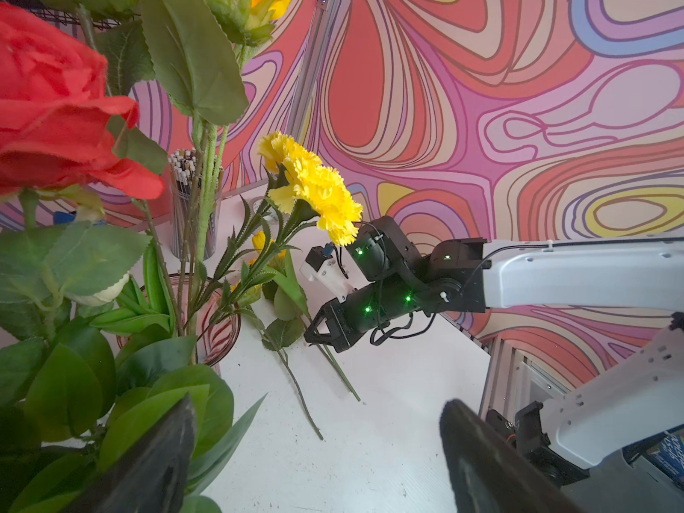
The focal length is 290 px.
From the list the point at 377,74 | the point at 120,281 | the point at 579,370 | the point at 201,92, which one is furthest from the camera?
the point at 579,370

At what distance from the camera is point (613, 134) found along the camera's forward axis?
507 millimetres

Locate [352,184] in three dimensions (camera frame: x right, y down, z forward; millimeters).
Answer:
(24, -187, 792)

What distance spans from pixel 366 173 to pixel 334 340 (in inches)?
18.17

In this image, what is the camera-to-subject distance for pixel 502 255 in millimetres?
335

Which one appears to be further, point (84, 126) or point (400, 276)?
point (400, 276)

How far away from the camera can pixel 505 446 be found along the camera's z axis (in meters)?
0.076

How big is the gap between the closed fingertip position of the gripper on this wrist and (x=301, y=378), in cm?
40.9

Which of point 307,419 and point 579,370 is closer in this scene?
point 307,419

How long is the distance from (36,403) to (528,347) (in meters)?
0.852

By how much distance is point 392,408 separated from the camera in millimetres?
509

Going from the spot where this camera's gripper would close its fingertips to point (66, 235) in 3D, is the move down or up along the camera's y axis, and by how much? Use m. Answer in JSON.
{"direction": "up", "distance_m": 0.058}

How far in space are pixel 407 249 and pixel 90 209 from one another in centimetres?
32.8

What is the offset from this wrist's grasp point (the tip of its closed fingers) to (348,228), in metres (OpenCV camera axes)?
(0.012, -0.068, 0.109)

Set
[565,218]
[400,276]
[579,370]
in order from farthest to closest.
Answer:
[579,370] → [565,218] → [400,276]

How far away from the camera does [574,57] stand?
1.613 feet

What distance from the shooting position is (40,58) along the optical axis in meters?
0.088

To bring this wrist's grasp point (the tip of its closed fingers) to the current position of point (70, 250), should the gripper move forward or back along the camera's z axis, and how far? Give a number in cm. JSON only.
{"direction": "forward", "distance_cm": 2.9}

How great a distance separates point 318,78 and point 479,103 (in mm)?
386

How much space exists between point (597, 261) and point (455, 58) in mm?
450

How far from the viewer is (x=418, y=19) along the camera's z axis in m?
0.572

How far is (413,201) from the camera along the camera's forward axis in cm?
72.2

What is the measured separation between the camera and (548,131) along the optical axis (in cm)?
54.4

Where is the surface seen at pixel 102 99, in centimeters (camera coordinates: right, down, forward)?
(-8.6, -5.2, 9.4)

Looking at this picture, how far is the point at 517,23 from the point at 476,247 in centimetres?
40.7

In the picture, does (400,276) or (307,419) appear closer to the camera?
(400,276)

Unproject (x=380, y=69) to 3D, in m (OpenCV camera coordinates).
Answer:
(0.083, -0.390, 0.641)
